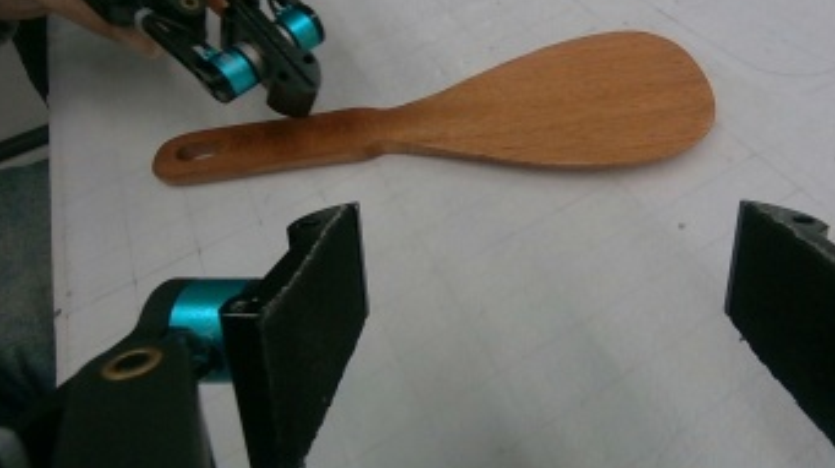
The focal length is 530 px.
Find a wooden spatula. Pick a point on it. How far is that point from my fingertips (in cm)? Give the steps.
Where the fingertips would meet: at (534, 245), depth ≈ 11.2 cm
Wooden spatula: at (593, 104), depth ≈ 20.7 cm
Forward = object depth - fingertip depth = 20.7 - 11.2 = 9.5 cm
Right of the fingertips ≈ 3.1 cm
Down from the fingertips ≈ -4.9 cm
Distance = √(forward² + right² + down²) = √(9.5² + 3.1² + (-4.9)²) = 11.1 cm
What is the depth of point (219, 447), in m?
0.15
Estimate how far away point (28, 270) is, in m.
0.29
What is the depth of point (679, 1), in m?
0.25
